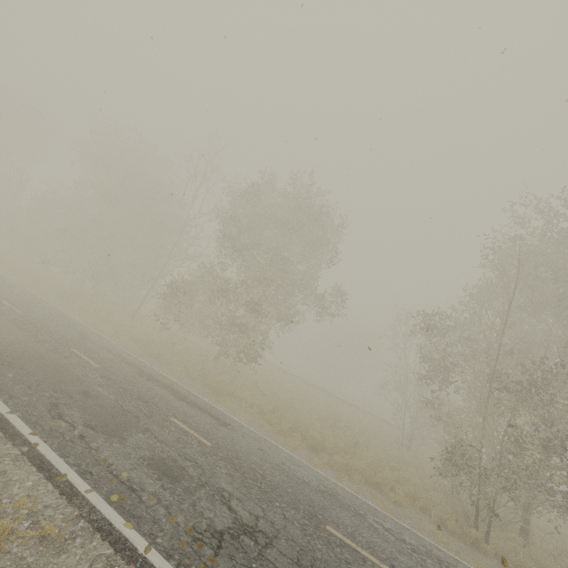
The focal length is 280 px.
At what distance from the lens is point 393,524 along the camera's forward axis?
8.52 metres

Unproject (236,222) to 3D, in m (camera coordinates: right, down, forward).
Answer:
(-3.04, -3.95, 18.17)

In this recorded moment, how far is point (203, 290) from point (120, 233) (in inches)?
468

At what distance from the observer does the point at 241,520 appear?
5.49 m

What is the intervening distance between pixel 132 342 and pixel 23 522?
14388 millimetres

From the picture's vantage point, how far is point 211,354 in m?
23.7

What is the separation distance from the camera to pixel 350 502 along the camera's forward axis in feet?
28.1

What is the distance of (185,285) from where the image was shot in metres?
20.5

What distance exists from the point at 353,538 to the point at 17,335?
448 inches

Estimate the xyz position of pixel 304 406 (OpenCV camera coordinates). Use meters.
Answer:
(1.51, 8.93, 20.62)

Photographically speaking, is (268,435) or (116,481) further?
(268,435)

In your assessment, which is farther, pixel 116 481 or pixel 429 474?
pixel 429 474

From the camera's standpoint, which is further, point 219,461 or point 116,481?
point 219,461

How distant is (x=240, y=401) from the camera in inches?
605

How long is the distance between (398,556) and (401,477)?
826 centimetres

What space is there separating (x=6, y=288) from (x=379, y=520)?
19151 millimetres

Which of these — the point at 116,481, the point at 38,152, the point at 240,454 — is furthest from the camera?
the point at 38,152

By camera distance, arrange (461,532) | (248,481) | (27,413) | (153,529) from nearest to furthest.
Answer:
(153,529)
(27,413)
(248,481)
(461,532)

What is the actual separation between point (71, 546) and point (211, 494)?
258 cm

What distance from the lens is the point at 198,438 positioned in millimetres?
7922

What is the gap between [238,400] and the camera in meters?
14.7

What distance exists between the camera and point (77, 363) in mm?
9219
